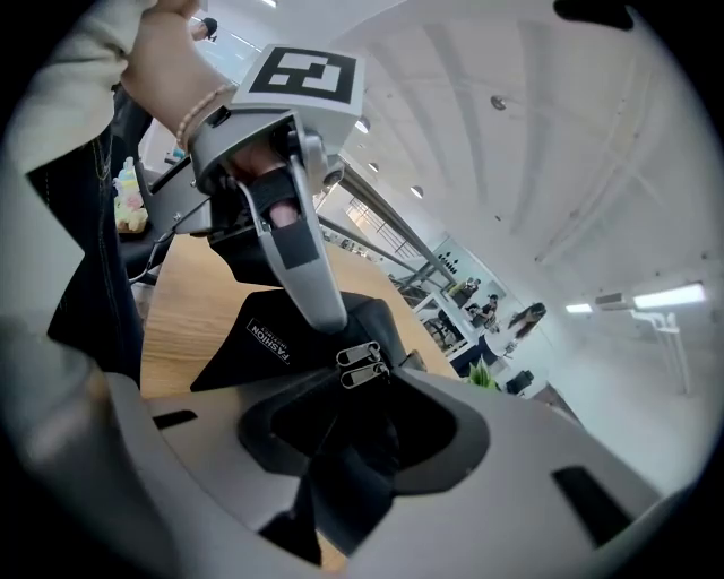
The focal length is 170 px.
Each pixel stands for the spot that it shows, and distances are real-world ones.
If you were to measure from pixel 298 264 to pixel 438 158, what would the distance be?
6248 mm

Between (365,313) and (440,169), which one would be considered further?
(440,169)

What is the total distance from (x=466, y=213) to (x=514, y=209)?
1877 mm

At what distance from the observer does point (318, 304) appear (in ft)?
0.304

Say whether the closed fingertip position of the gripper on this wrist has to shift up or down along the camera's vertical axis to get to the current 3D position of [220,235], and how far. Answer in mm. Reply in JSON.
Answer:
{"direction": "up", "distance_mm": 86}

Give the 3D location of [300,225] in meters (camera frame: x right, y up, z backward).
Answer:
(-0.033, 0.031, -0.082)

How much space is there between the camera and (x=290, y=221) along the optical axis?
82mm

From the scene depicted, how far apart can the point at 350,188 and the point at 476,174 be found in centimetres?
516.1

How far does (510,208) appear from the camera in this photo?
3.633 meters

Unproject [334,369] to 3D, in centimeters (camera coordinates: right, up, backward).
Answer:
(-1.8, -5.1, -9.7)

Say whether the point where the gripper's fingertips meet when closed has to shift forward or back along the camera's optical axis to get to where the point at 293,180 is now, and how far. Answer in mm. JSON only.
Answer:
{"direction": "back", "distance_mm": 28}

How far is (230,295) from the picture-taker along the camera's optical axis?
206 millimetres

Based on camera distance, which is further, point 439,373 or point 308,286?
point 439,373

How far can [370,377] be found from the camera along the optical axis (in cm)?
9.9

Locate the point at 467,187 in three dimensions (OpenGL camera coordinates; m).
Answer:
(3.327, 3.153, -4.551)

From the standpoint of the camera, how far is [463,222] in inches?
219.63

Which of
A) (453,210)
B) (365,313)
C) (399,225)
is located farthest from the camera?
(453,210)

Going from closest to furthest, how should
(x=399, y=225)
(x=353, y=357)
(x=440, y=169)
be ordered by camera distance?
(x=353, y=357) < (x=399, y=225) < (x=440, y=169)

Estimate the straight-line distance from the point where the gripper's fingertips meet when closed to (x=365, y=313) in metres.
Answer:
0.040

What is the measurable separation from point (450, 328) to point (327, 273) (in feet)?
11.870

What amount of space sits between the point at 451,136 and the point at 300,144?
5205mm

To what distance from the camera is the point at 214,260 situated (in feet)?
0.720

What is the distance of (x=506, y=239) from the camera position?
4489 mm

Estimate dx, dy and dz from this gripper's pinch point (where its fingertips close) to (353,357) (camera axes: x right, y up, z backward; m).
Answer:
(0.000, 0.004, -0.004)

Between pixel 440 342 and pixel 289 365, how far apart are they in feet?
11.941

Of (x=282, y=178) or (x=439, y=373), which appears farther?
(x=439, y=373)

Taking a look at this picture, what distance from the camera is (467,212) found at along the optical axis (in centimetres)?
524.5
